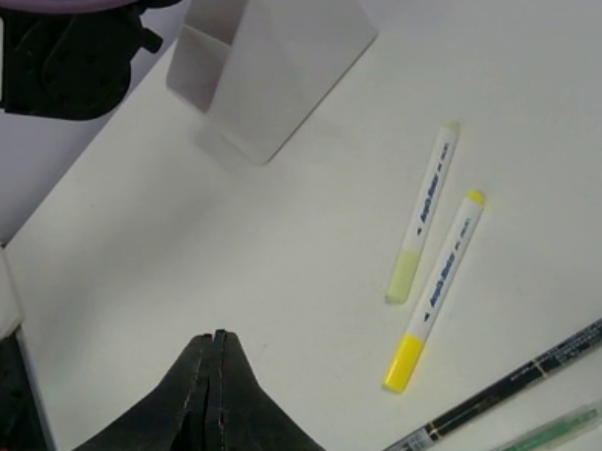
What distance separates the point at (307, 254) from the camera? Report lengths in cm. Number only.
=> 41.5
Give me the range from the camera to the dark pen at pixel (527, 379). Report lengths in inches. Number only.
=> 11.4
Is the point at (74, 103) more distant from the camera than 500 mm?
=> no
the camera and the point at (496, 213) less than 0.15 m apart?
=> no
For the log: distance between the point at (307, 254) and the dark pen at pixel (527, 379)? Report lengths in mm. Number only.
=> 170
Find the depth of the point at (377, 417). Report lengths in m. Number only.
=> 0.324
